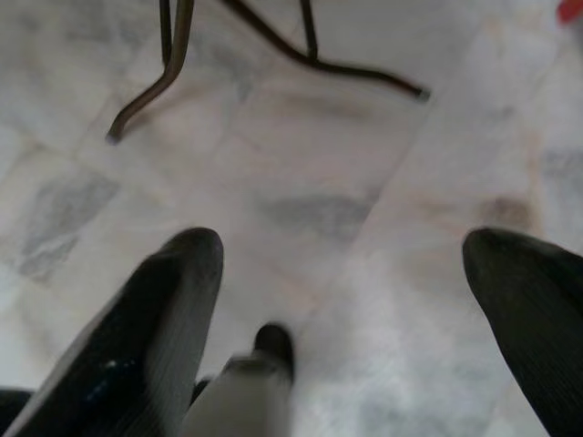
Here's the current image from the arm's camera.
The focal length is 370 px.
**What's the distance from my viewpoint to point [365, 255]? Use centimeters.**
64.0 centimeters

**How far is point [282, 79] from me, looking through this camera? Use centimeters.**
76.0 centimeters

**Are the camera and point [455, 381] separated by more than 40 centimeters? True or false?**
true

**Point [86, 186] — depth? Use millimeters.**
772 millimeters

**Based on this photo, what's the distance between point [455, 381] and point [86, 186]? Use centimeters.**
78.6 centimeters

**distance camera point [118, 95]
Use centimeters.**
83.0 centimeters

